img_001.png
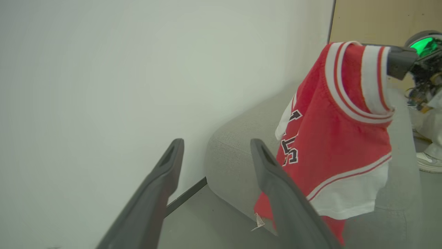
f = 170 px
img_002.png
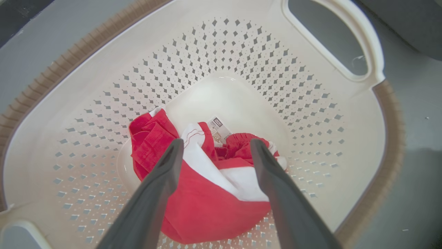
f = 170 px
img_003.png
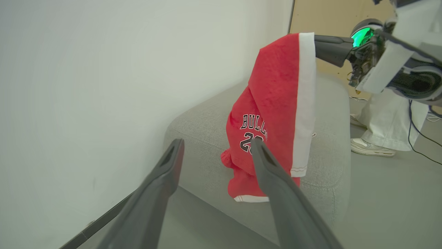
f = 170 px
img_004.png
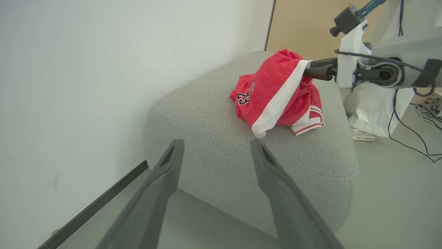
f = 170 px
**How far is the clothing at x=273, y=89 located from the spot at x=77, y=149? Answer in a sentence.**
A straight line from the clothing at x=273, y=89 to the spot at x=77, y=149 would be 487 mm long.

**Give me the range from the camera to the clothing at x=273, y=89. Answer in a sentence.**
Relative to the camera, the clothing at x=273, y=89 sits at a depth of 318 mm.

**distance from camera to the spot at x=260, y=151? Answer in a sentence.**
The spot at x=260, y=151 lies at roughly 92 mm from the camera.

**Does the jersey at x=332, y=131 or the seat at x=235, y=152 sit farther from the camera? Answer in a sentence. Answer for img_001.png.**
Comparing the jersey at x=332, y=131 with the seat at x=235, y=152, the object at greater depth is the seat.

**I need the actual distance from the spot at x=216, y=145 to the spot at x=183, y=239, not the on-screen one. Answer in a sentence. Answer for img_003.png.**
distance from the spot at x=216, y=145 to the spot at x=183, y=239 is roughly 351 mm

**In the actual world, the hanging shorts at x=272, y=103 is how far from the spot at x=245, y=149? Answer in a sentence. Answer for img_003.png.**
The spot at x=245, y=149 lies at a distance from the hanging shorts at x=272, y=103 of about 90 mm.

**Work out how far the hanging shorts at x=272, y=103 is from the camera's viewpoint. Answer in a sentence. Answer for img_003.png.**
Looking through the camera, the hanging shorts at x=272, y=103 is about 235 mm away.

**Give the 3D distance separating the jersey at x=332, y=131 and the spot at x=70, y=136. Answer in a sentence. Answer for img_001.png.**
Measured point to point, the jersey at x=332, y=131 and the spot at x=70, y=136 are 510 mm apart.

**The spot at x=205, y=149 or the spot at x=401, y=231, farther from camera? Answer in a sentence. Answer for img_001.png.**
Comparing the spot at x=401, y=231 and the spot at x=205, y=149, the more distant object is the spot at x=205, y=149.

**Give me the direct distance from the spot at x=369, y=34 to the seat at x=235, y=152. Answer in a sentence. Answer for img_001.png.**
From the spot at x=369, y=34 to the seat at x=235, y=152 it is 1409 mm.

